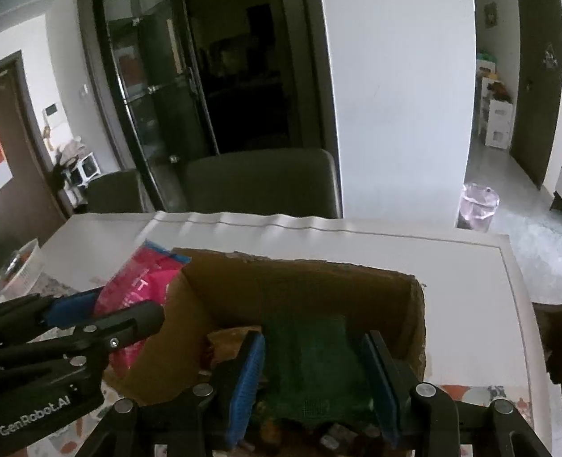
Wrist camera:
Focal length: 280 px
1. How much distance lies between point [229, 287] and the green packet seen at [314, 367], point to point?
17.6 cm
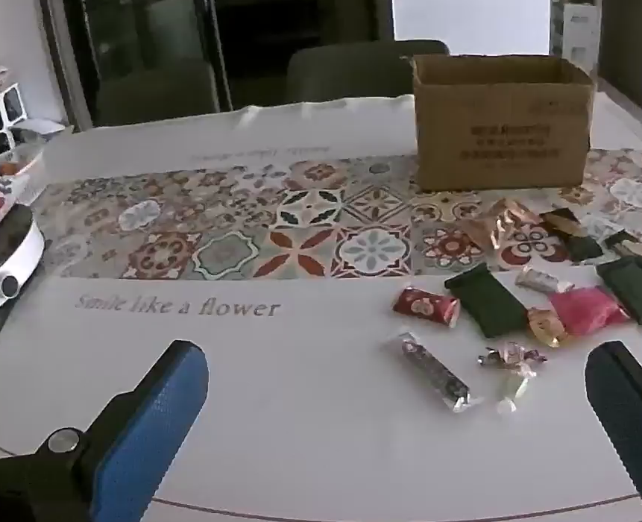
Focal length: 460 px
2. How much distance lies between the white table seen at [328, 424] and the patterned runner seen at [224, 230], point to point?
32.7 cm
